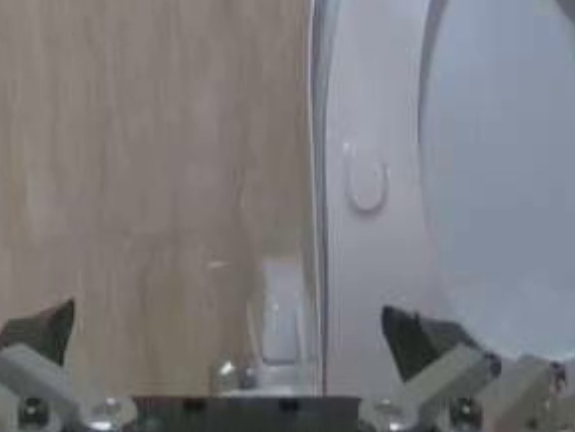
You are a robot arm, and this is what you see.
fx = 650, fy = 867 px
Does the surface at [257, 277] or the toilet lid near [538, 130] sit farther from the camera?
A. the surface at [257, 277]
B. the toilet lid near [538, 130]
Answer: A. the surface at [257, 277]
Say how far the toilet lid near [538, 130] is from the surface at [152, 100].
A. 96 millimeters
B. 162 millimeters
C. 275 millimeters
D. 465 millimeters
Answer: D. 465 millimeters
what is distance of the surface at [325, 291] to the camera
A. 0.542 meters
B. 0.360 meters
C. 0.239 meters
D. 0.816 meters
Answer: A. 0.542 meters
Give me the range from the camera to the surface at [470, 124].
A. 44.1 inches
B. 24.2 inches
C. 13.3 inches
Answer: B. 24.2 inches
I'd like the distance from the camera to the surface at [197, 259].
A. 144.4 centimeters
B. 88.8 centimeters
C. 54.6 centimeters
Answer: B. 88.8 centimeters
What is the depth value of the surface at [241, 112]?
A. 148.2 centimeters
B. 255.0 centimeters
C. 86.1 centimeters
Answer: C. 86.1 centimeters
